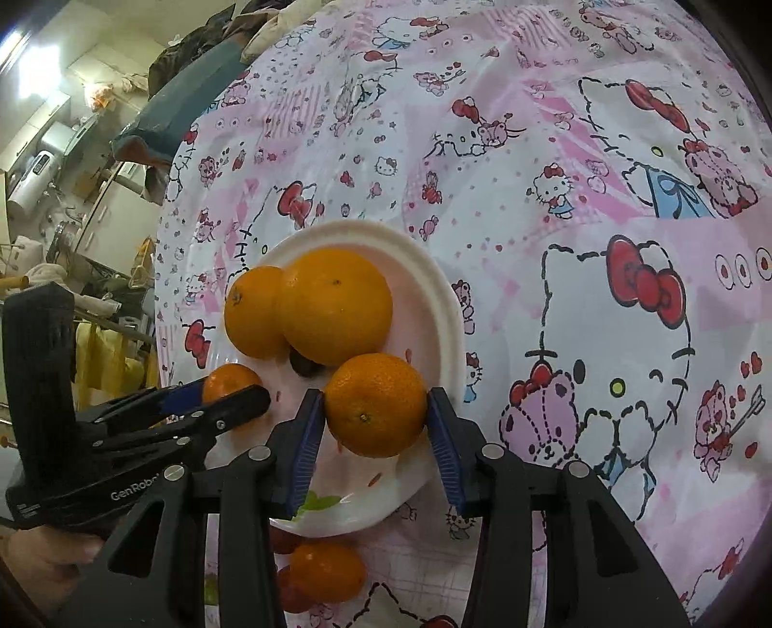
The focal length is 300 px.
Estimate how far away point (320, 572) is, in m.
0.112
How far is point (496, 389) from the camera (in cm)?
12.5
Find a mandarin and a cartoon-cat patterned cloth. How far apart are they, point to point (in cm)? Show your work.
Mandarin: pixel (336, 297), depth: about 14.2 cm
Cartoon-cat patterned cloth: pixel (577, 160), depth: about 12.0 cm
Gap in the image plane: about 15.5 cm
Depth gap = 14.2 - 12.0 = 2.2 cm
Total distance = sqrt(gap in the image plane^2 + depth gap^2) = sqrt(15.5^2 + 2.2^2) = 15.7 cm
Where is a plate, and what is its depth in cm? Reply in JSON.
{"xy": [355, 491], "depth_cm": 13.9}
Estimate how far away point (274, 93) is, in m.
0.326
